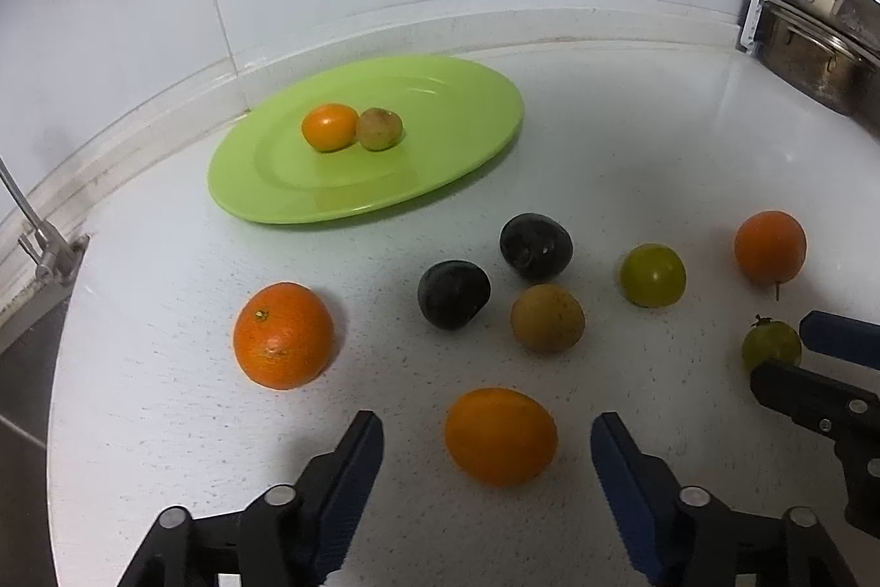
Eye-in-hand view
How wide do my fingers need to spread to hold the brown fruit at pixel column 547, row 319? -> 2.7 cm
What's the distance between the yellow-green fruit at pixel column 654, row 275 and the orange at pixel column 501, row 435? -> 9.0 cm
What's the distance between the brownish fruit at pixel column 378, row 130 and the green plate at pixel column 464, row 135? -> 5.2 cm
